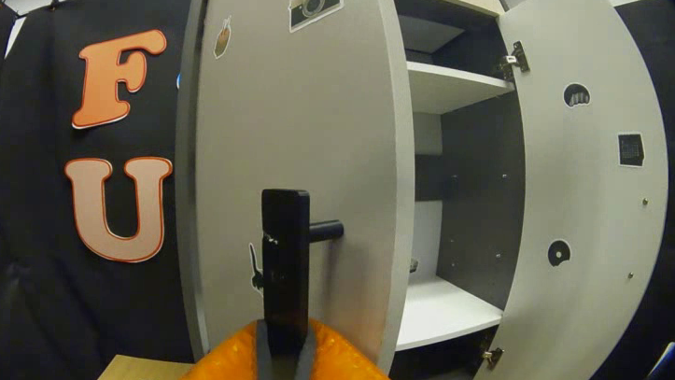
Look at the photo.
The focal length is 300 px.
### How far is the point at (398, 83) from the point at (85, 163), in centimeters? Format: JSON
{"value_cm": 81.8}

### How far is the point at (432, 262) from the point at (468, 269), in centimeters? Format: JSON
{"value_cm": 12.5}

### How far is the point at (431, 43) from the point at (358, 172), in centimeters? Format: JSON
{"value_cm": 63.4}

### Work out how far the point at (398, 83) is from the camera's viewpoint. Answer in centimeters. Format: JSON
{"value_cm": 12.1}

### Which is nearest the camera out of the point at (487, 67) and the point at (431, 43)? Format: JSON
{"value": "point at (487, 67)"}

### Would you say the point at (468, 269) sits under 100 cm away from the camera? Format: JSON
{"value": true}

### What distance separates the point at (358, 172) from the camera, in centimeters? Format: JSON
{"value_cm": 13.6}

